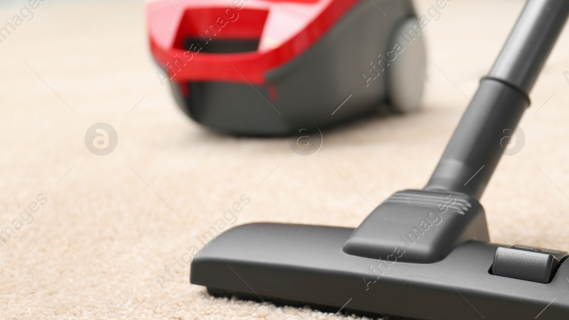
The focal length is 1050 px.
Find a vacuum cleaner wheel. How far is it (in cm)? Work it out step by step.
Pixel: (407, 67)
Edge pixels: (404, 112), (410, 17)
Span in the image = √((410 - 404)² + (112 - 17)²) = 95 px
Real span ≈ 11.1 cm
Distance from the camera = focal length · real span / span in the image = 1050 · 11.1 / 95 = 122.7 cm
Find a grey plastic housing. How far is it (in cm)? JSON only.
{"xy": [408, 285], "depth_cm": 68.2}
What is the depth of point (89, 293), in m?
0.754
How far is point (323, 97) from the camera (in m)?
1.111
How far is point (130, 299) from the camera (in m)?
0.745
